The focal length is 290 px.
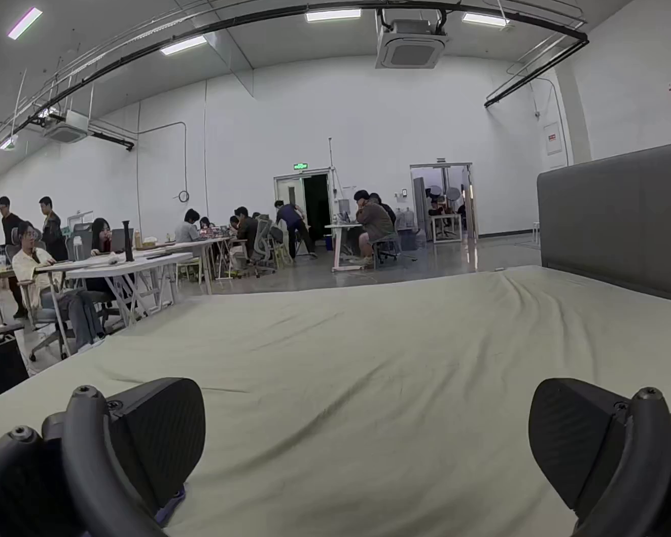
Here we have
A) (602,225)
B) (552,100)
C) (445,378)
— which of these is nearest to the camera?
(445,378)

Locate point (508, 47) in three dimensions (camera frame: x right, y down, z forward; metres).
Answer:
(4.606, -5.925, 5.247)

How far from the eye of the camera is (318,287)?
3.879 meters

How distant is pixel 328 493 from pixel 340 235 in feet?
14.464

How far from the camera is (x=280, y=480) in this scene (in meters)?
0.334

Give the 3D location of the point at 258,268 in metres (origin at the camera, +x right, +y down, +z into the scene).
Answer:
(-1.373, 0.014, 5.045)

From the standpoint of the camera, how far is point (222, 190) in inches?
281.06

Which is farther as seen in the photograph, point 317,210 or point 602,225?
point 317,210

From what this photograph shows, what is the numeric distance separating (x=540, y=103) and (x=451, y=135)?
316.8 centimetres

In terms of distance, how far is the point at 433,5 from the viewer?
8.477 feet

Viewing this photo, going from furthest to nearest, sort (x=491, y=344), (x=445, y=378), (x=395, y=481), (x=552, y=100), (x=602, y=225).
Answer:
(x=552, y=100)
(x=602, y=225)
(x=491, y=344)
(x=445, y=378)
(x=395, y=481)

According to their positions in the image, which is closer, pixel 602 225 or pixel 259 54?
pixel 602 225

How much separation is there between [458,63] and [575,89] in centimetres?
351.2

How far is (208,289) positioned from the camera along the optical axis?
2.874 m

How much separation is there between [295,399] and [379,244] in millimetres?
4336

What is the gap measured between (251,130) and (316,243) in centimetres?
351.1

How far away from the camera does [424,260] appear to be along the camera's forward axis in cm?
505.9

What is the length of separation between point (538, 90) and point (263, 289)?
8.923 metres

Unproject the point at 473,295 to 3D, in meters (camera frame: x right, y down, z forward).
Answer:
(0.534, 0.114, 1.039)

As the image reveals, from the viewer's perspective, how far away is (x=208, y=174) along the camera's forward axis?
707.4cm

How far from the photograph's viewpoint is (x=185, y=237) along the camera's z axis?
182.66 inches

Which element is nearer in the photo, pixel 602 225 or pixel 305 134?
pixel 602 225

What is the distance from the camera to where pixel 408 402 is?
48.5 centimetres
